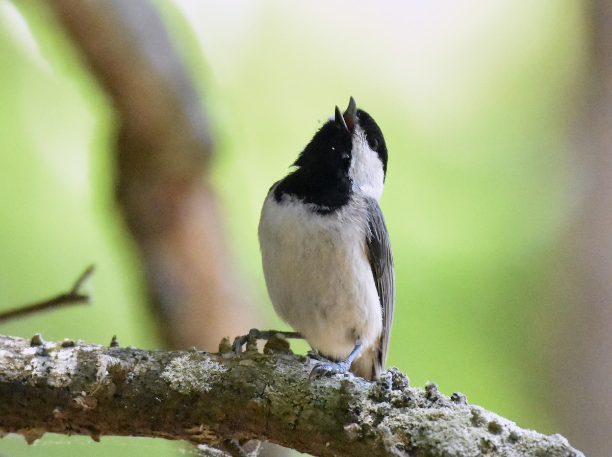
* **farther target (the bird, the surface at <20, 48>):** the surface at <20, 48>
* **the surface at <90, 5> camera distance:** 361 millimeters
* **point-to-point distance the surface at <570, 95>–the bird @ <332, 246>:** 198 millimeters
